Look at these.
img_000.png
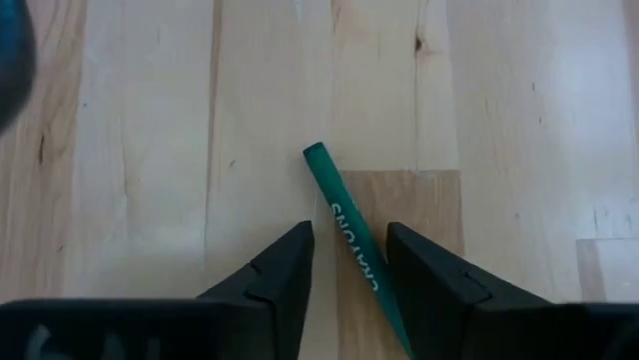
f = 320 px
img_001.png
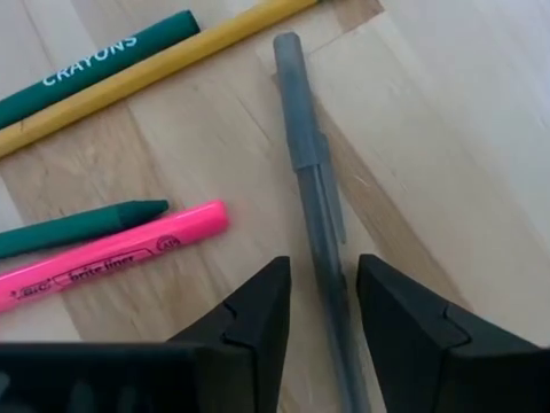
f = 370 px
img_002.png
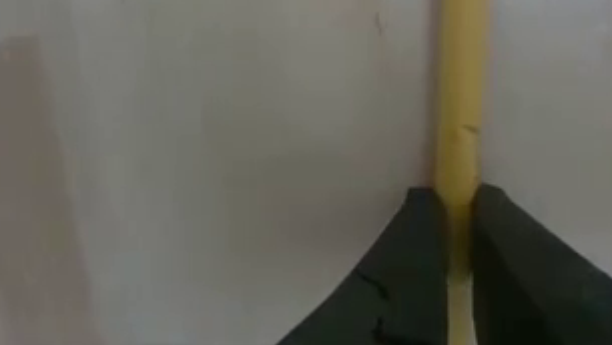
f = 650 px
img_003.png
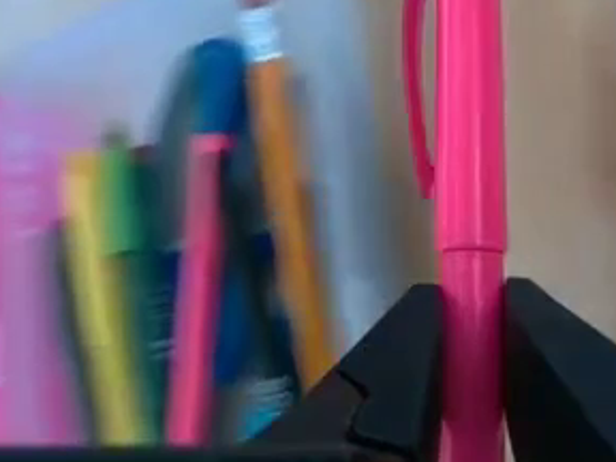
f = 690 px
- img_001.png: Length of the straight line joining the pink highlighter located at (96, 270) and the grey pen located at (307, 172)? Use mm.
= 59
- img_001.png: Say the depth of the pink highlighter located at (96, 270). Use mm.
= 97
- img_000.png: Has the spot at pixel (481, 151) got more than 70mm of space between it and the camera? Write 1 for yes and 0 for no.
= 1
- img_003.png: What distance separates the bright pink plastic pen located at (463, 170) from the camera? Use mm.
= 99
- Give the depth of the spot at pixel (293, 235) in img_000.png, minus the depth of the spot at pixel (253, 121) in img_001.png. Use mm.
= -23
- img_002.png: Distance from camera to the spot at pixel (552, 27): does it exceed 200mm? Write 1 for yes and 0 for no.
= 0
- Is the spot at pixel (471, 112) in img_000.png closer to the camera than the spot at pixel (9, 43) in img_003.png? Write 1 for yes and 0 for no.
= 1
